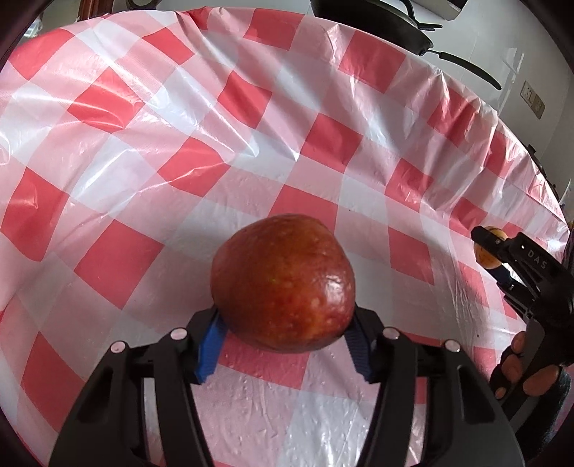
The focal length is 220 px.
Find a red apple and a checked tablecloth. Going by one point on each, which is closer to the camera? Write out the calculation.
Red apple: at (283, 284), depth ≈ 8.1 cm
Checked tablecloth: at (144, 151), depth ≈ 13.8 cm
Depths: 8.1 < 13.8
Answer: red apple
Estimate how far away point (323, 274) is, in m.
0.084
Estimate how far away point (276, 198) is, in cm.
19.4
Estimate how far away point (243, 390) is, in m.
0.094
